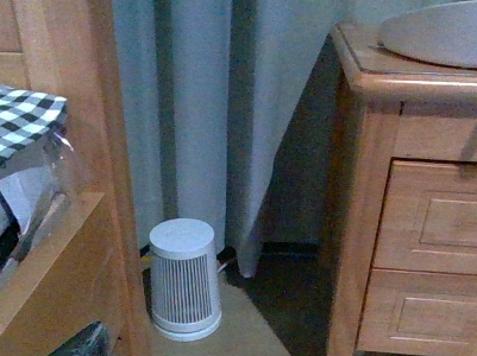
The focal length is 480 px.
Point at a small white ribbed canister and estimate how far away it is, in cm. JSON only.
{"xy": [186, 279], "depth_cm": 81.4}
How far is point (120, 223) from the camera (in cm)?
49.3
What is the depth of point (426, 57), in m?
0.524
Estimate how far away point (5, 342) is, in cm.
28.5
